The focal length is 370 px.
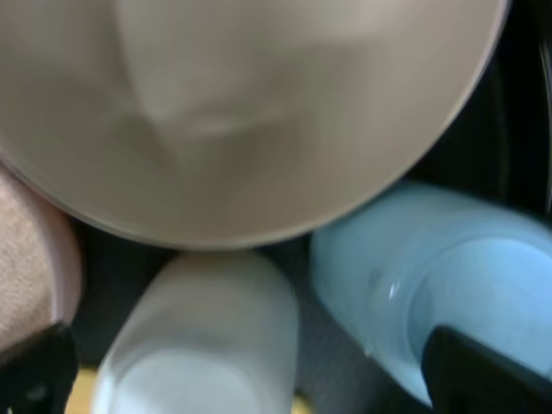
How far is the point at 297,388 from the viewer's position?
186 mm

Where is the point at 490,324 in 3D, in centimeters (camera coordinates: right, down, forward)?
(5.7, 3.1, 10.3)

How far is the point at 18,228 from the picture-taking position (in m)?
0.173

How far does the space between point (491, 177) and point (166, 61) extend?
0.537 ft

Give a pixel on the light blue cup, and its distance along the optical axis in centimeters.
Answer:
(461,286), 10.4 centimeters

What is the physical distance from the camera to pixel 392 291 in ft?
0.355

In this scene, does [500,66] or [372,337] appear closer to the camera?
[372,337]

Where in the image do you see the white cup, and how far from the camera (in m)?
[207,334], 0.107 m

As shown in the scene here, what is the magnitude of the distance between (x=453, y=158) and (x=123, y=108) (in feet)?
0.521

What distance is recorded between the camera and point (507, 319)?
0.337 ft

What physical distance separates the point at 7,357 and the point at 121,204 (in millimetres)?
86

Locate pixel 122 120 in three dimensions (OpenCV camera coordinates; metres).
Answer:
(-0.074, -0.042, 0.174)

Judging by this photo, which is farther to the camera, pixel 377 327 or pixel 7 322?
pixel 7 322

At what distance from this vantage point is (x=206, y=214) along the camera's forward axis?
0.516ft

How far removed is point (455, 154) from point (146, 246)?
15.5cm

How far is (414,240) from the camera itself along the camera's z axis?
11.2 centimetres

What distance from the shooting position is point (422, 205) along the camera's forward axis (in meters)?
0.126

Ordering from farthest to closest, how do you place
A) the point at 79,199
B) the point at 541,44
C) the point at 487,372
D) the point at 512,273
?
the point at 541,44 → the point at 79,199 → the point at 512,273 → the point at 487,372

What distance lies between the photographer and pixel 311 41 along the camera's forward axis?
175 millimetres
